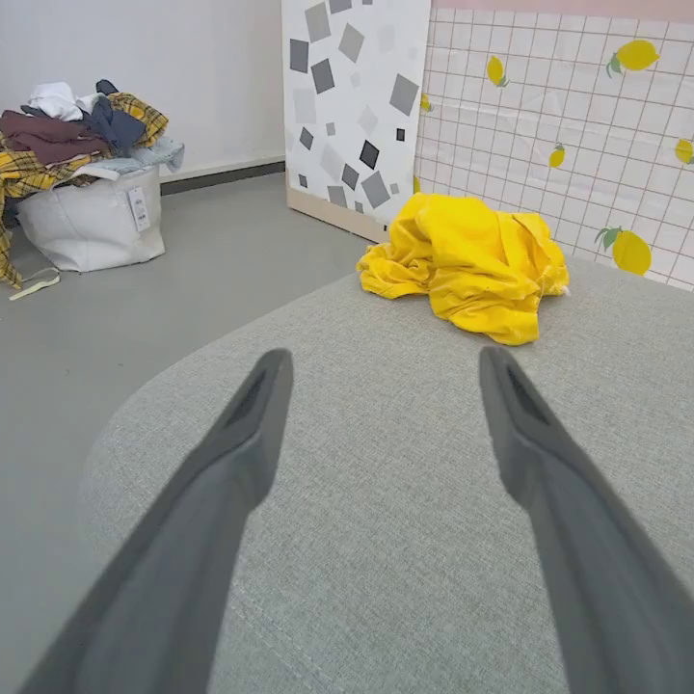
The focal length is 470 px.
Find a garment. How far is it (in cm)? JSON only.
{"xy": [467, 259], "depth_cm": 37.5}
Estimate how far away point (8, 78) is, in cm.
127.3
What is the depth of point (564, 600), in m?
0.065
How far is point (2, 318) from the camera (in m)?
1.081
